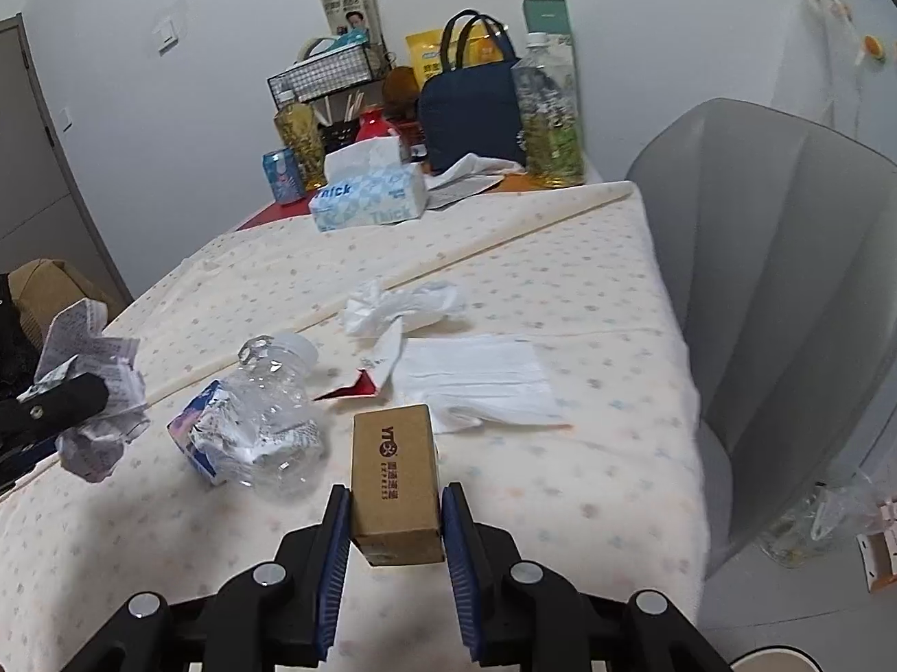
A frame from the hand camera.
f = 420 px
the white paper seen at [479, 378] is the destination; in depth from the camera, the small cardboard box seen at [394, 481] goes farther
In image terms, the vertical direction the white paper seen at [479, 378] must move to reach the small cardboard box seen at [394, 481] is down.
